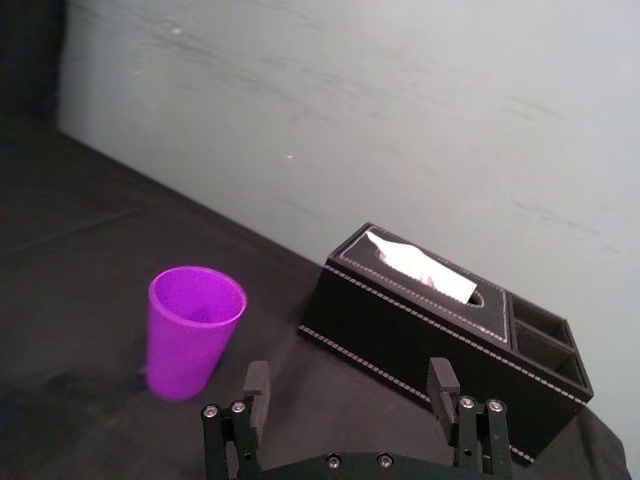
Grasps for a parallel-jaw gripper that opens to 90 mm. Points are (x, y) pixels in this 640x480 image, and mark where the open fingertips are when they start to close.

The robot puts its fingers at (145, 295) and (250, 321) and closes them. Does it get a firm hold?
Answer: Yes

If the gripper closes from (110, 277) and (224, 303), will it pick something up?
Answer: No

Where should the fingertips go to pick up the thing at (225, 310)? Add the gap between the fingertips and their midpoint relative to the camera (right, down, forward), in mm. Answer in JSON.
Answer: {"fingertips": [[128, 313], [251, 335]], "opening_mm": 86, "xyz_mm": [-94, 56, 281]}

